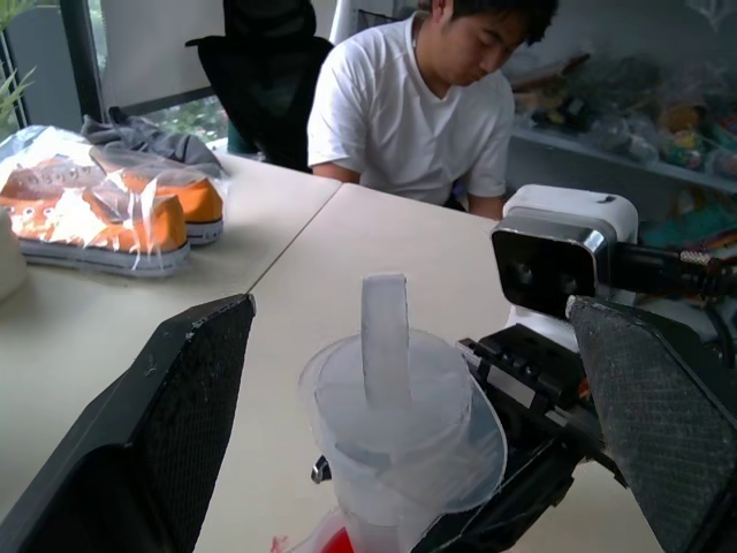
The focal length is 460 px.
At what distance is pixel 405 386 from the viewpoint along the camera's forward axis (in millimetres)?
104

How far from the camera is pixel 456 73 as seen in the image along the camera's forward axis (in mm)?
851

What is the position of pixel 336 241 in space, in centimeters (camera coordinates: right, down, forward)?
(-3.8, -4.9, 58.3)

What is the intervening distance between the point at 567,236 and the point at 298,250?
422mm

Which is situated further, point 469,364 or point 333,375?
point 469,364

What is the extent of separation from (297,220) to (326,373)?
1.694ft

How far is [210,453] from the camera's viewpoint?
0.248 feet

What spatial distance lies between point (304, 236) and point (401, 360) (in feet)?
1.595

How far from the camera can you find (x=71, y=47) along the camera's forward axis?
881 millimetres

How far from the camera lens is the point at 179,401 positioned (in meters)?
0.066

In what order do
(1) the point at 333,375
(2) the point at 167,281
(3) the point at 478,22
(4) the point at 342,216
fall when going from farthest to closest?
1. (3) the point at 478,22
2. (4) the point at 342,216
3. (2) the point at 167,281
4. (1) the point at 333,375

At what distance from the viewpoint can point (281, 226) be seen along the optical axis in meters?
0.591

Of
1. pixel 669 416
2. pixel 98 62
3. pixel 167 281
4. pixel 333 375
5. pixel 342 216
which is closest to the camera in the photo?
pixel 669 416

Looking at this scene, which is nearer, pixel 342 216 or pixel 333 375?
pixel 333 375

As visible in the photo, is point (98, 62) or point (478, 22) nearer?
point (478, 22)

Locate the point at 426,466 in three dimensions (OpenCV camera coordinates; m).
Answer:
(0.014, 0.043, 0.105)

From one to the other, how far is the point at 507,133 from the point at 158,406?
3.593 feet

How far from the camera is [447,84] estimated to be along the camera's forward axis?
0.916 metres

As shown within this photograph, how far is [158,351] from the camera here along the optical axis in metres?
0.070

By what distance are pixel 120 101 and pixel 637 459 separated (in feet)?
3.916

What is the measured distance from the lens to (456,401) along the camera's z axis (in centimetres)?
10.8

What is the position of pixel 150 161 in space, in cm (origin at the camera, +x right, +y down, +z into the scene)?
(-22.7, -12.4, 47.3)

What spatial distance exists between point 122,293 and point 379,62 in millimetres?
678
